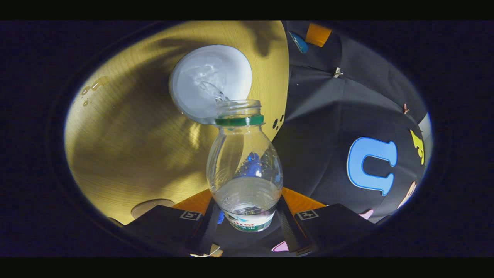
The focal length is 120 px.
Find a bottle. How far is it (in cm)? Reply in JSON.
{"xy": [244, 173], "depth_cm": 8.6}
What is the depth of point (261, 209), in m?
0.095
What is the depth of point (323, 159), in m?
0.442
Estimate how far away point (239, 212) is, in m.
0.094
